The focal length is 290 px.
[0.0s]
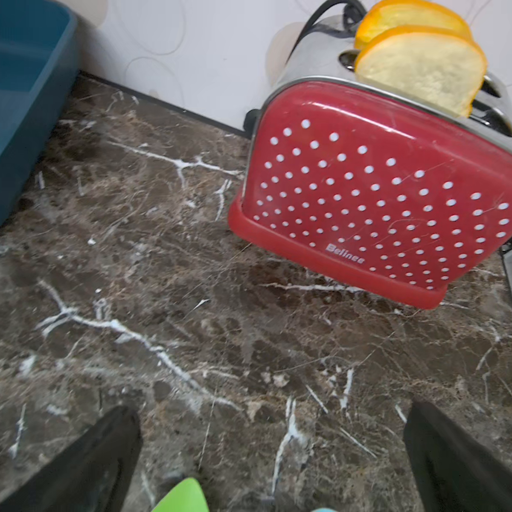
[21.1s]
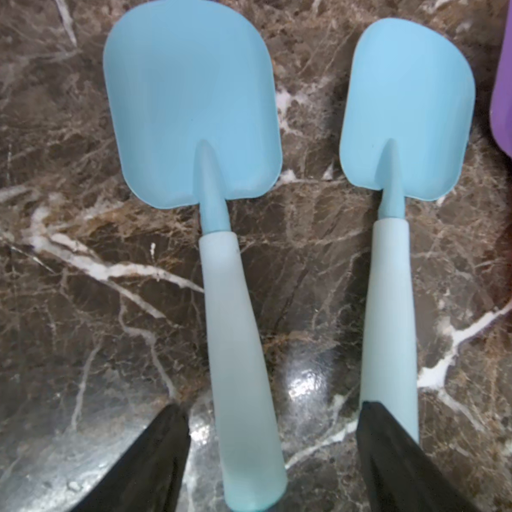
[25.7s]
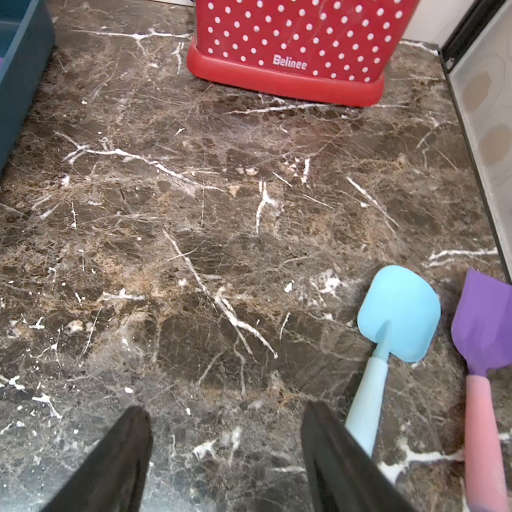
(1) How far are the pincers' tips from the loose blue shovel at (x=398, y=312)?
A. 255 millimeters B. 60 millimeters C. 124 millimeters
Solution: A
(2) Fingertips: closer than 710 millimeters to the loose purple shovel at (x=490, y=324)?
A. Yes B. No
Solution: A
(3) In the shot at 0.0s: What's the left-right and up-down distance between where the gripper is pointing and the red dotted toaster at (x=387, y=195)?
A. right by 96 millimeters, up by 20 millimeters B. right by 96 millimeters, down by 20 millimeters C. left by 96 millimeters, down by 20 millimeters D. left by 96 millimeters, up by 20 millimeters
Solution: A
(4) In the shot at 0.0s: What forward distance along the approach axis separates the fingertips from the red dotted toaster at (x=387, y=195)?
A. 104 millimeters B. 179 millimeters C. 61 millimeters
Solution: B
